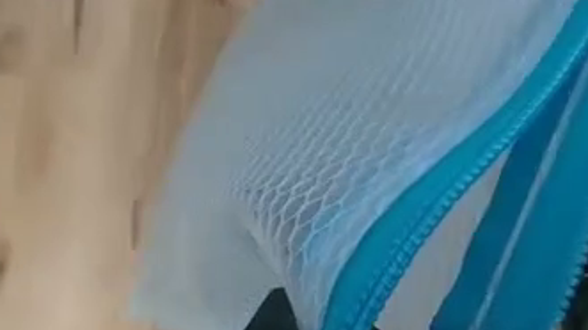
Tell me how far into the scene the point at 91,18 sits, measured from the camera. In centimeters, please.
The camera is 34.0 centimetres from the point at 91,18.

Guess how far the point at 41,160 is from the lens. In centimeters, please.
Close to 31.0 centimetres.

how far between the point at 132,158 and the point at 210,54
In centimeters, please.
I get 7.9 centimetres.

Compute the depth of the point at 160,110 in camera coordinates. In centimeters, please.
33.0 centimetres from the camera.

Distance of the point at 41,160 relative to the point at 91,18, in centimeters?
It comes to 9.1 centimetres.

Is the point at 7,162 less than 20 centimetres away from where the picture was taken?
nope

